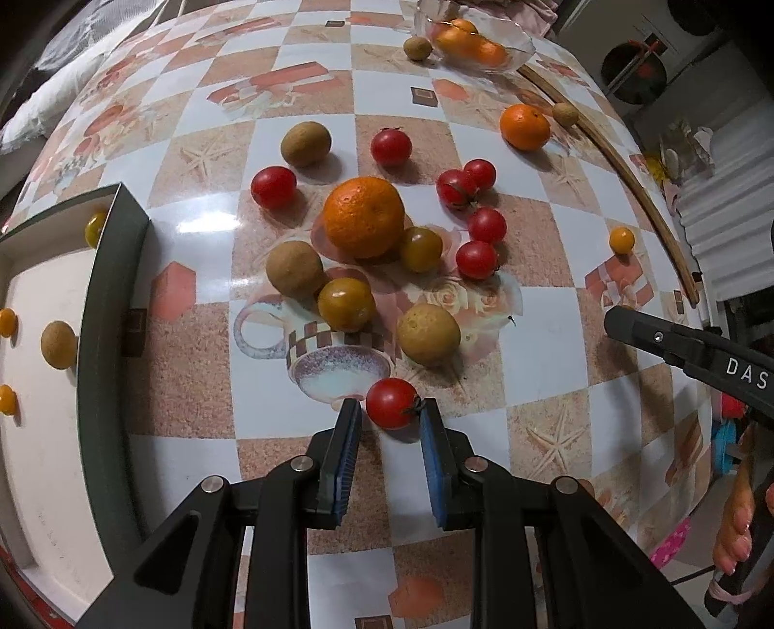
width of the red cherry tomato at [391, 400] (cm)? 2.0
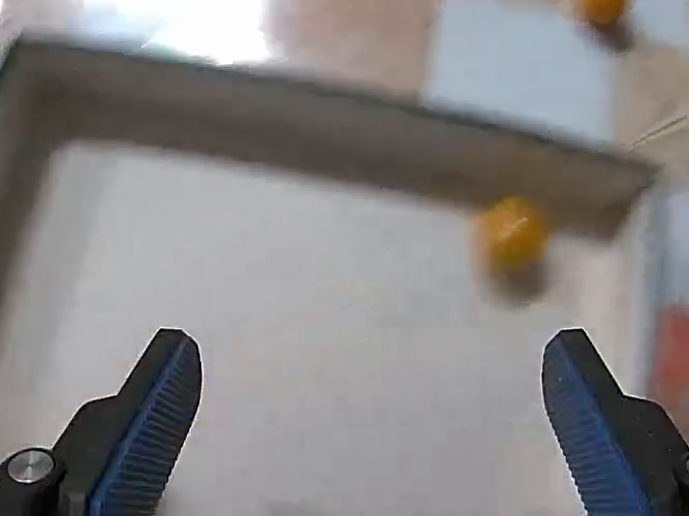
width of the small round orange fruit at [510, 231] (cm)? 2.1
